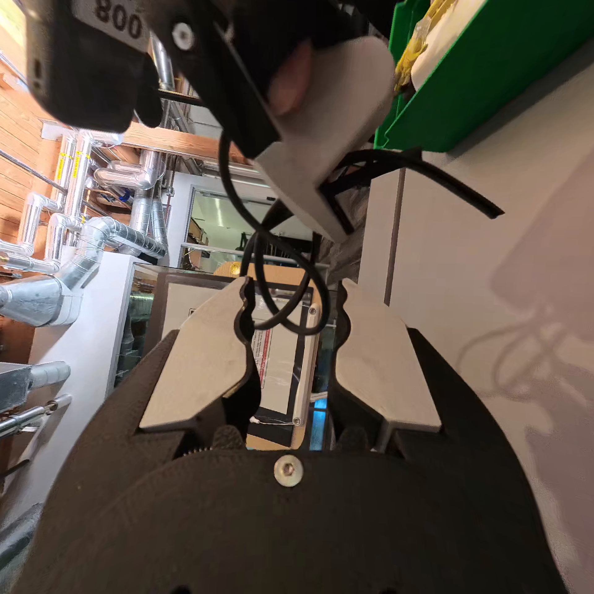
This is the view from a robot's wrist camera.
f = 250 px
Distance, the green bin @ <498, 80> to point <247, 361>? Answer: Roughly 34.4 cm
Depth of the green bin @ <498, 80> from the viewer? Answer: Roughly 23.6 cm
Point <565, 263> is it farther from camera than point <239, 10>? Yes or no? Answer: Yes
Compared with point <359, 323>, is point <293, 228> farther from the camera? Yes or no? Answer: Yes
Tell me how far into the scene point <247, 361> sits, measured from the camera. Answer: Roughly 7.8 cm
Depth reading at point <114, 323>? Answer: Roughly 255.4 cm
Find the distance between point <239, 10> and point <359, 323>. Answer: Roughly 10.9 cm
